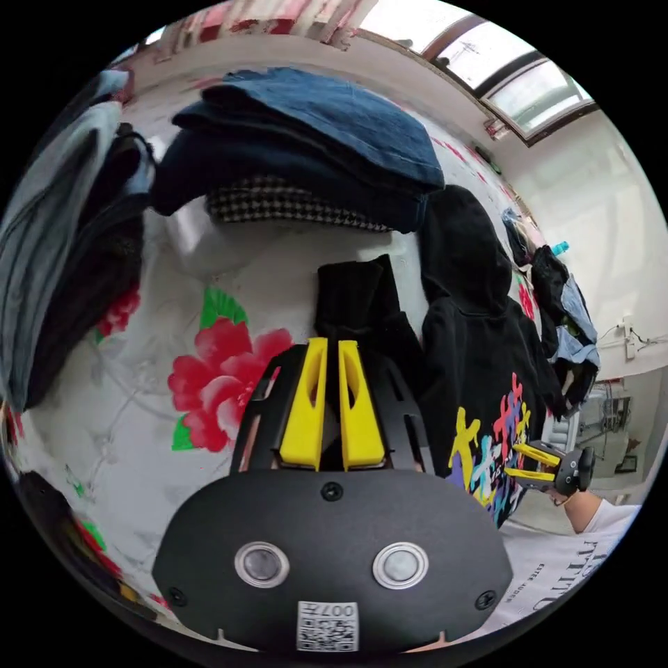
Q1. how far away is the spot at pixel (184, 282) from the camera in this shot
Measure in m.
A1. Approx. 0.220m

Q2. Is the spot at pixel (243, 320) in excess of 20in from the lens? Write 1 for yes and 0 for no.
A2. 0

